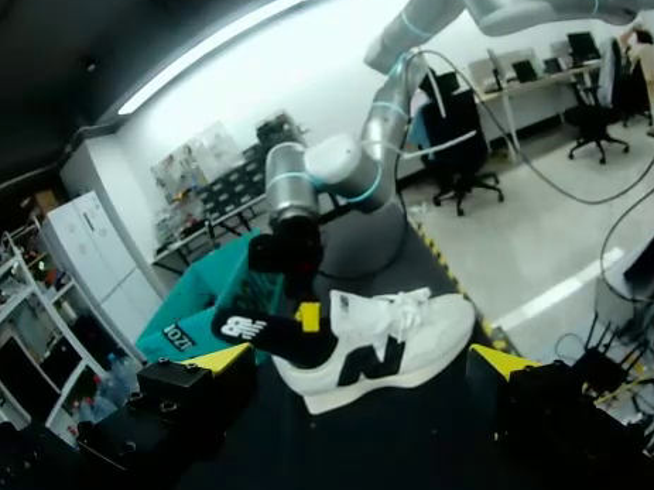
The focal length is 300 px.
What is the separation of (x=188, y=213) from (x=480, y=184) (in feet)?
10.686

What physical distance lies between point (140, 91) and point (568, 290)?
13.145 ft

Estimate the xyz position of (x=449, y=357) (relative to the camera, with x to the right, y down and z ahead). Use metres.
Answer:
(0.159, 0.152, 0.352)

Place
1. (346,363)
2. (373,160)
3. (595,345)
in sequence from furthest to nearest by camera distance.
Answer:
(595,345), (373,160), (346,363)

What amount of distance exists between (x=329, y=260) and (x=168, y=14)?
343.0 centimetres

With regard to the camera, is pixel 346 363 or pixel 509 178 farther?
pixel 509 178

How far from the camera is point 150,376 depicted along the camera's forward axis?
0.072 m

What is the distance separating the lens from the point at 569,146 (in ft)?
7.405

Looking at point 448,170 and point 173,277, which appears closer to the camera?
point 448,170

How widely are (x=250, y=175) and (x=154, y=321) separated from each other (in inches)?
98.31

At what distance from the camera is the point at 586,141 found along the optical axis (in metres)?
1.889

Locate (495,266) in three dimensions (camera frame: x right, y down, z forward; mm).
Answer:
(978, 132, 1548)

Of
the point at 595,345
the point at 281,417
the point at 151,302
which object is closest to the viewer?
the point at 281,417

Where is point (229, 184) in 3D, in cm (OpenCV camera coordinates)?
(-103.6, -62.6, 298.4)

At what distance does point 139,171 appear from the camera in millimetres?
3389

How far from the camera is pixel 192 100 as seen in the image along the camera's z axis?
118.72 inches

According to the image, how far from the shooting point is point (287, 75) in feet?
9.440

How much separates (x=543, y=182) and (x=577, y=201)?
1.596 ft

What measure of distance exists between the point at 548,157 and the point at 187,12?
13.616ft

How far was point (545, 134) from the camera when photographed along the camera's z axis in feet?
9.386

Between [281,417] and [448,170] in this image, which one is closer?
[281,417]

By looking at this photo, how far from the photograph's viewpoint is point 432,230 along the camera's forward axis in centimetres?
224.8

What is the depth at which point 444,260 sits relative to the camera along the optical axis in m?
1.842
